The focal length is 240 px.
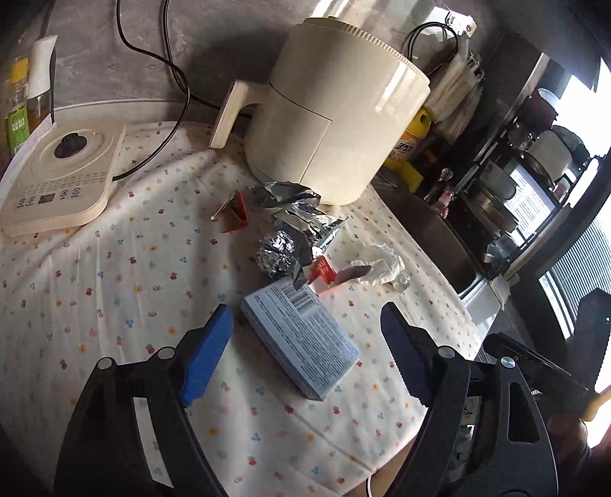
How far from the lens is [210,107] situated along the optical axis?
361mm

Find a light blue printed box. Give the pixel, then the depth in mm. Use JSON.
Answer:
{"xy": [302, 337], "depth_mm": 186}

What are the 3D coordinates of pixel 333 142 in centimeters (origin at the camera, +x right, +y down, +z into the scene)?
(3.5, -12.8, 27.3)

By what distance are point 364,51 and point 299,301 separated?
10.70 inches

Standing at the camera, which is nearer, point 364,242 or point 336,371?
point 336,371

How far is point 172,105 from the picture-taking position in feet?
1.072

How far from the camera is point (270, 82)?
274mm

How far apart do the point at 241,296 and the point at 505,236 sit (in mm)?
832

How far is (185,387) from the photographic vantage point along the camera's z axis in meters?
0.059

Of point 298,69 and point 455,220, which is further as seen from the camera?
point 455,220

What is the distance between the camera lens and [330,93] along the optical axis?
22.6 cm

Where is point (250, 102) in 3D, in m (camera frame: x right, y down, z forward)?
(-0.077, -0.199, 0.279)

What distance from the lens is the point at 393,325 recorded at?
9.5 cm

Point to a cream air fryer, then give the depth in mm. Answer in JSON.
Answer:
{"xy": [336, 115], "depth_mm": 245}

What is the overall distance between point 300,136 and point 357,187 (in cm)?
13.8

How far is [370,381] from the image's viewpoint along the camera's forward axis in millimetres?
205

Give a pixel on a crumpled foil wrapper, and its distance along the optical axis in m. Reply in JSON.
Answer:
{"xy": [298, 207], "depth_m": 0.261}

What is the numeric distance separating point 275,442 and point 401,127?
0.394m

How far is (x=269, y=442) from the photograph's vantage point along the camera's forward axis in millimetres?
134

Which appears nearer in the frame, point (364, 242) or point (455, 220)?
point (364, 242)

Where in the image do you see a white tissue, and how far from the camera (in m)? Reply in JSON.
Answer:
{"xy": [382, 264], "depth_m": 0.290}

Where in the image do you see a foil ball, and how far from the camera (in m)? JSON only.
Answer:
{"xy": [275, 250], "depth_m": 0.221}
